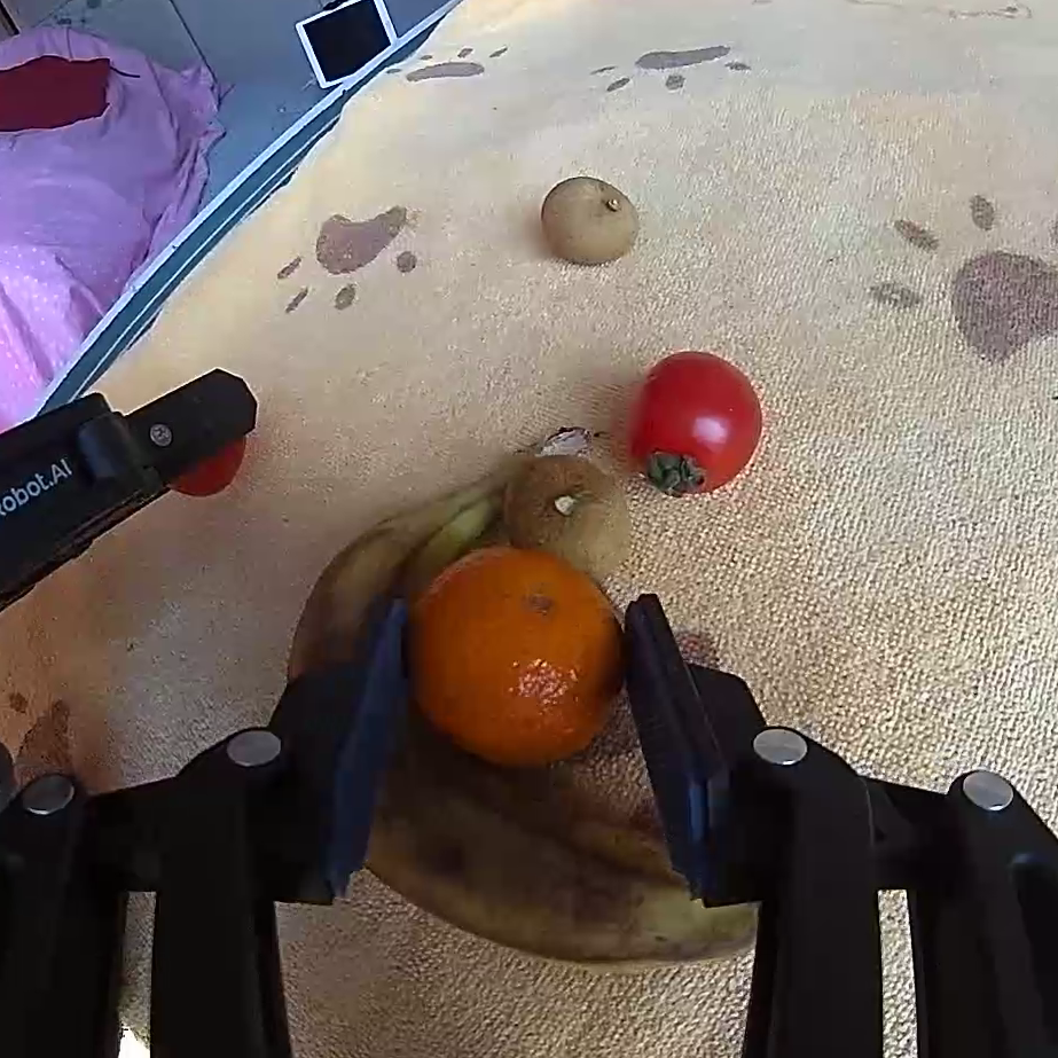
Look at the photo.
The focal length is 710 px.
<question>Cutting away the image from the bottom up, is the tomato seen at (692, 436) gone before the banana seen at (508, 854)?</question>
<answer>No</answer>
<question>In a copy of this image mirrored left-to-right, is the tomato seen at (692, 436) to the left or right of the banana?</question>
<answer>Left</answer>
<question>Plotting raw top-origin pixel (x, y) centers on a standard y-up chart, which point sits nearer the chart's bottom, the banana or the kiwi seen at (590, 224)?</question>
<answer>The kiwi</answer>
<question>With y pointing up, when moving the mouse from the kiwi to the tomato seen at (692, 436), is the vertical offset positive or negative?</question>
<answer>Negative</answer>
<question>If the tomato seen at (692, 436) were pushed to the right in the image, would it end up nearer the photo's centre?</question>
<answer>No</answer>
